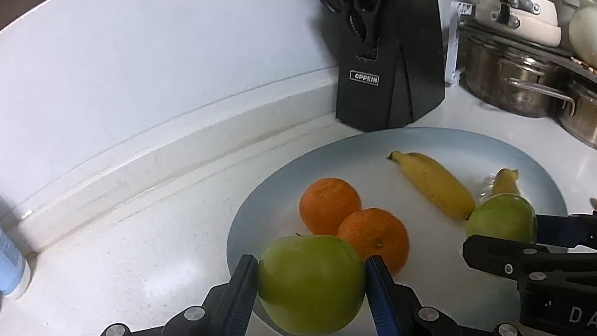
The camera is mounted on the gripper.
[request] How far off is the black knife block from whoever took this picture?
[reply] 27.8 centimetres
[request] How far off is the plate from whoever took this picture?
[reply] 15.1 centimetres
[request] How far off is the green apple at (x=312, y=280) from whoever took this picture?
[reply] 9.6 centimetres
[request] How wide does the green apple at (x=312, y=280) measure?
[reply] 4.2 centimetres
[request] If you stretched a string from the plate at (x=476, y=299) straight to the green apple at (x=312, y=280), how long would it be?
[reply] 12.9 centimetres
